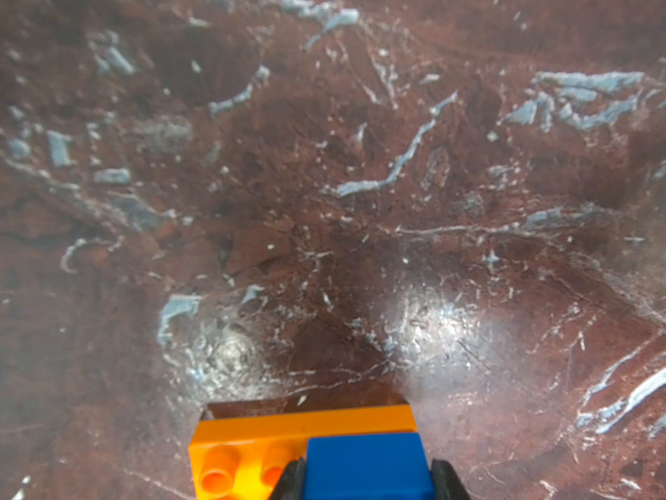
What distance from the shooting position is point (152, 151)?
0.092m

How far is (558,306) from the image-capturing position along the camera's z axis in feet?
0.345

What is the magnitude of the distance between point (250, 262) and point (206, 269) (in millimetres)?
11

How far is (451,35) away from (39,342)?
127mm

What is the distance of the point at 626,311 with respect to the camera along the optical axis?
0.106m

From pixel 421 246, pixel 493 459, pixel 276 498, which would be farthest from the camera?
pixel 493 459

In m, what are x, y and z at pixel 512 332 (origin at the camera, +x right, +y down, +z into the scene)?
(0.055, 0.024, 0.107)

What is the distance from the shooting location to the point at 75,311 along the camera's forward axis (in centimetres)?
10.2

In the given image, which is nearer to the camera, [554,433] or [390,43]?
[390,43]

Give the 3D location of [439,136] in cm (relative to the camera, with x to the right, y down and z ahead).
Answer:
(2.7, -2.7, 9.2)

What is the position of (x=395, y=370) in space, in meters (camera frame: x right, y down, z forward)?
(0.019, 0.034, 0.109)

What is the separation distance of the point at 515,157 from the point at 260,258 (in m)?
0.071

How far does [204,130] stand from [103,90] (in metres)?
0.022

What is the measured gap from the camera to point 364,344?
0.107 meters

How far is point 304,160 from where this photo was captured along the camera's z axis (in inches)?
3.66

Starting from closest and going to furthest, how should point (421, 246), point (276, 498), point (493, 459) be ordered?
1. point (276, 498)
2. point (421, 246)
3. point (493, 459)

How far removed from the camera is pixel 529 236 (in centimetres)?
9.9

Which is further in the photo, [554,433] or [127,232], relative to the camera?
[554,433]

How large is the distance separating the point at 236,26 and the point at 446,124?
2.07 inches

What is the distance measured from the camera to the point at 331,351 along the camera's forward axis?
0.351 ft

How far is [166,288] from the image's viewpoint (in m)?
0.101

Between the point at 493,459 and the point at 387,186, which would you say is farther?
the point at 493,459
